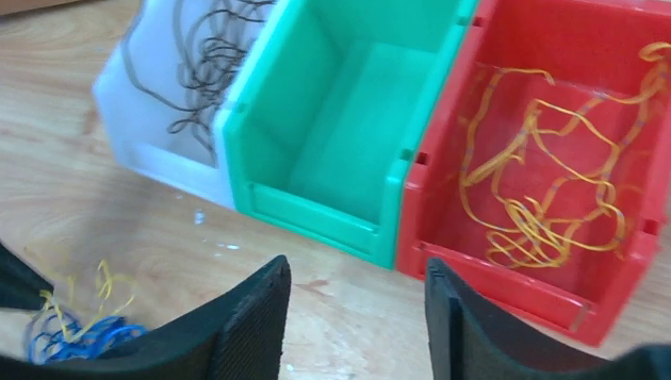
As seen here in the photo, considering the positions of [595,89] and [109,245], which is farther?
[109,245]

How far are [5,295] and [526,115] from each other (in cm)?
33.3

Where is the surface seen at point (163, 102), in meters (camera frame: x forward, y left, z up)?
(0.383, 0.136, 0.069)

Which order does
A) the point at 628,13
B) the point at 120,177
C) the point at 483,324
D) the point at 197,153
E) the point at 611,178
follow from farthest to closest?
the point at 120,177
the point at 197,153
the point at 611,178
the point at 628,13
the point at 483,324

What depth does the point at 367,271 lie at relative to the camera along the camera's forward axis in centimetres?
31.2

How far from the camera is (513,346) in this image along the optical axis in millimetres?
74

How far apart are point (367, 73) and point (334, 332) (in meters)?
0.198

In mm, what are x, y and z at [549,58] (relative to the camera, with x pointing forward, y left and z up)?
(294, -141, 87)

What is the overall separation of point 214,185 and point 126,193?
0.398 ft

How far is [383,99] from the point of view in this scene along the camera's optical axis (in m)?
0.352

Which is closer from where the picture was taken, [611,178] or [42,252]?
[611,178]

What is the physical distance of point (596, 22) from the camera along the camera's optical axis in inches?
9.83

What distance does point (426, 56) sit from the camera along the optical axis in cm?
35.2

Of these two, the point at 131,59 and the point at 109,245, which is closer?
the point at 131,59

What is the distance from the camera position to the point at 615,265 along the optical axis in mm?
212

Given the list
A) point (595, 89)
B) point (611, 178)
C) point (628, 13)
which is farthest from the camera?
point (595, 89)

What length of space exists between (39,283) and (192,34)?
0.220 meters

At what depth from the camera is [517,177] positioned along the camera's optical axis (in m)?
0.297

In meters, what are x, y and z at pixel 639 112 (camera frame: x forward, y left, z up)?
(0.272, -0.191, 0.049)

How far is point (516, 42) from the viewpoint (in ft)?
0.961

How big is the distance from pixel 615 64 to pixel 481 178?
107 mm

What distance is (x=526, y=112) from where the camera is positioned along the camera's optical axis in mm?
310

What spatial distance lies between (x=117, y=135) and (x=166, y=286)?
4.73 inches
